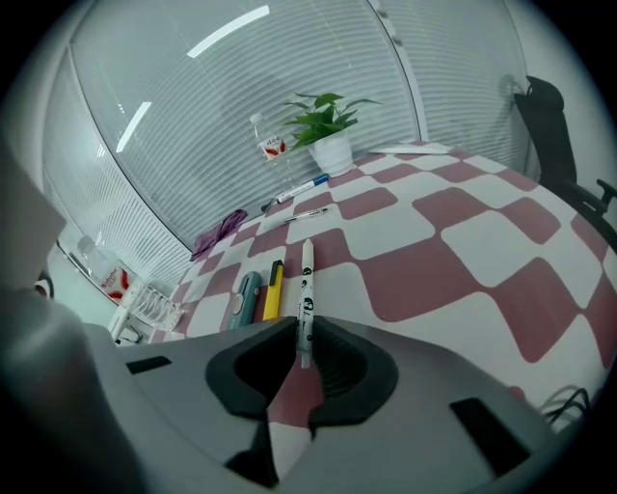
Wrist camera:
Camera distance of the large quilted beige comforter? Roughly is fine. No large quilted beige comforter visible
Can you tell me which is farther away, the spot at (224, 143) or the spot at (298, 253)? The spot at (224, 143)
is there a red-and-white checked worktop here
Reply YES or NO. YES
